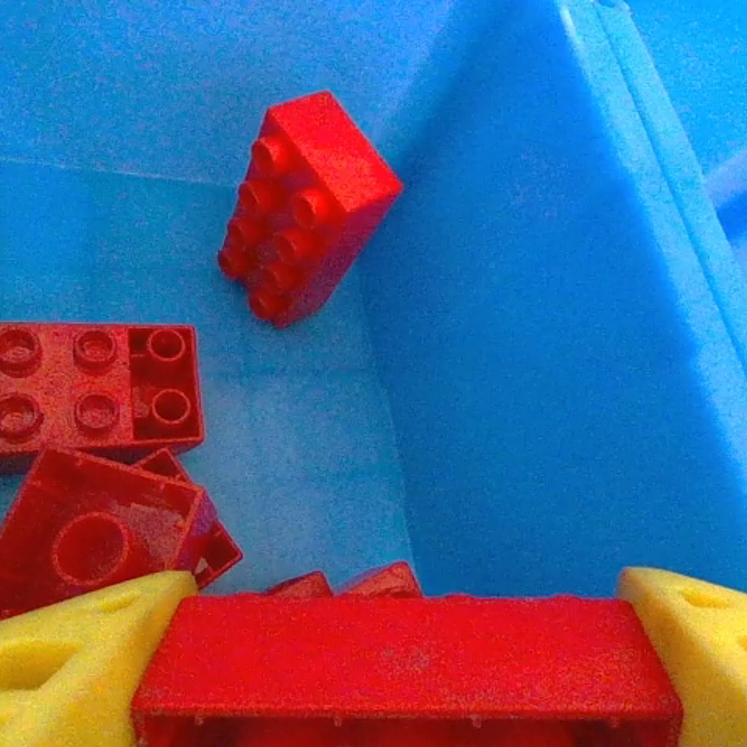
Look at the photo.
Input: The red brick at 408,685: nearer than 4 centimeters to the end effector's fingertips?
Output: yes
